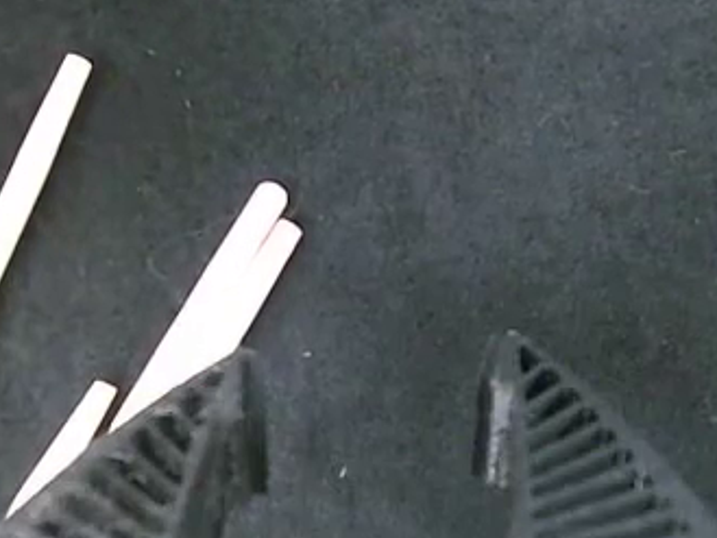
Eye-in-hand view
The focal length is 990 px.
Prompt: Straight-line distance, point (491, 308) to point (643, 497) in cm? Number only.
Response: 6.8

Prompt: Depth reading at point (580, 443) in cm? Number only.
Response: 10.9

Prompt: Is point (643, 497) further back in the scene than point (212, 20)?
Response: no

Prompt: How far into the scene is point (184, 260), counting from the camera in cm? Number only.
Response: 16.8

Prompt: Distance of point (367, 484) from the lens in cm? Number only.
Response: 16.1

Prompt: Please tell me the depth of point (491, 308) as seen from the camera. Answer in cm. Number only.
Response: 16.6

